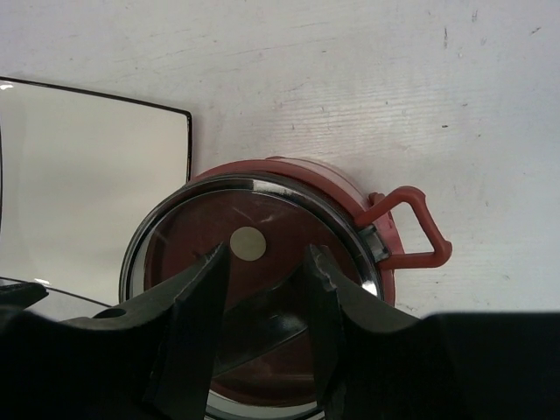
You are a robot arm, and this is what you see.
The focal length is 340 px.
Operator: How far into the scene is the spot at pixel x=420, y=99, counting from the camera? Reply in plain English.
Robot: The spot at pixel x=420, y=99 sits about 0.283 metres away.
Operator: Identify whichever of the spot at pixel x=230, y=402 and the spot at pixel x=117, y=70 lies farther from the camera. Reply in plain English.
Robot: My answer is the spot at pixel x=117, y=70.
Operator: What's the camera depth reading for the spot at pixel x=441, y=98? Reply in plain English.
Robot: Roughly 0.280 metres.
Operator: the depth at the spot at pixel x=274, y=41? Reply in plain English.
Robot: Somewhere near 0.299 metres.
